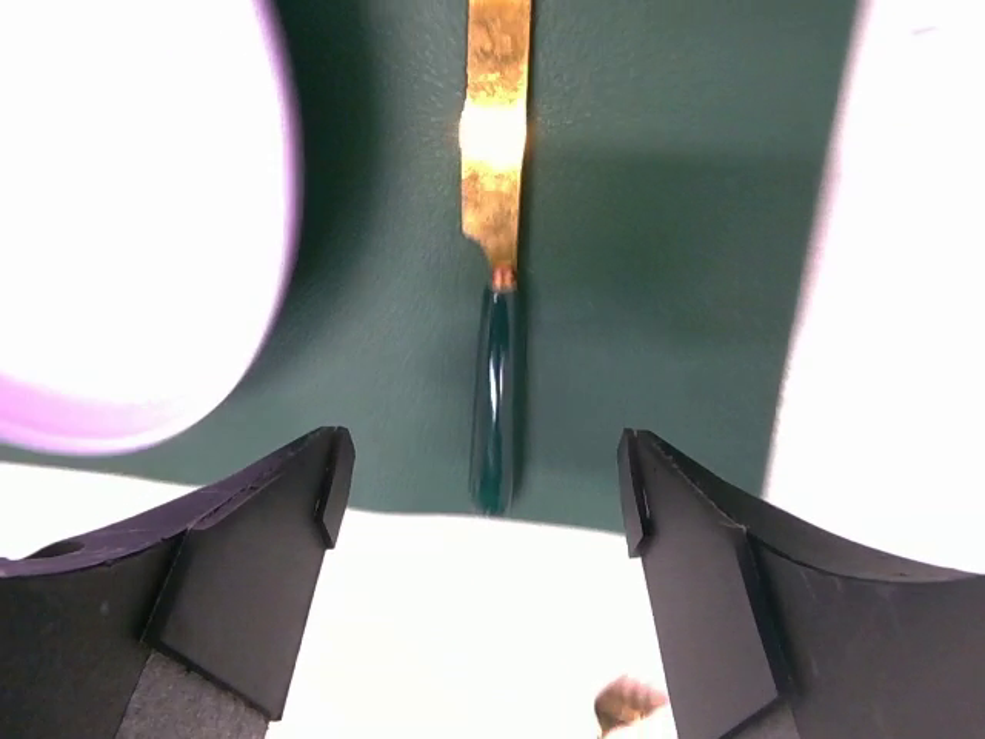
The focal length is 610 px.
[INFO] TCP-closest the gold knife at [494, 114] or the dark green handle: The dark green handle.
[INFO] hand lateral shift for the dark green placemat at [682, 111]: 0.05 m right.
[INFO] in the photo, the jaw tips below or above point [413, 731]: Above.
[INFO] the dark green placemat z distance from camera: 0.14 m.
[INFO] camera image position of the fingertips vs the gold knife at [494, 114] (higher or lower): Lower.
